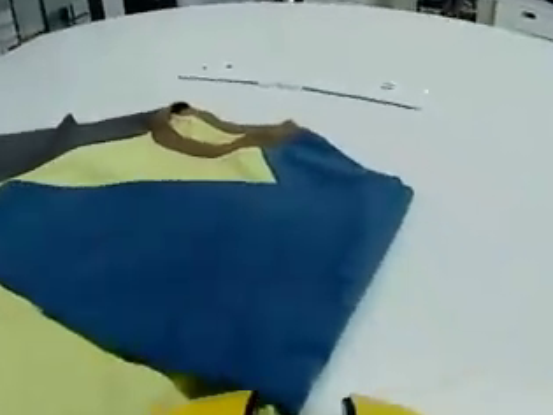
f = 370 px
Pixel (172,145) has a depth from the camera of 11.4 in.
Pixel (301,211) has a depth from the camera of 8.2 in.
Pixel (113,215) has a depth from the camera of 8.6 in.
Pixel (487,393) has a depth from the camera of 4.7 in.
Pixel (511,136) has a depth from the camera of 11.1 in.
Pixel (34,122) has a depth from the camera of 15.8 in.
